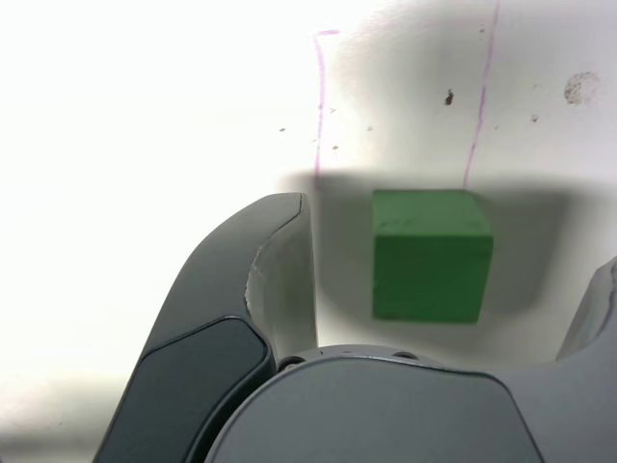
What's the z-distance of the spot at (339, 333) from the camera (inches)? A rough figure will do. 8 in.
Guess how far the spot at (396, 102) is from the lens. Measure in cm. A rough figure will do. 14 cm.
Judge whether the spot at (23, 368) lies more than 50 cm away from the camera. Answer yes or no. No.
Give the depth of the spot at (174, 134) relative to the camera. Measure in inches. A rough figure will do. 6 in.
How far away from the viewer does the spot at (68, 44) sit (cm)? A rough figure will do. 15 cm.
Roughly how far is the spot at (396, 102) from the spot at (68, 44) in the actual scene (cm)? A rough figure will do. 13 cm.
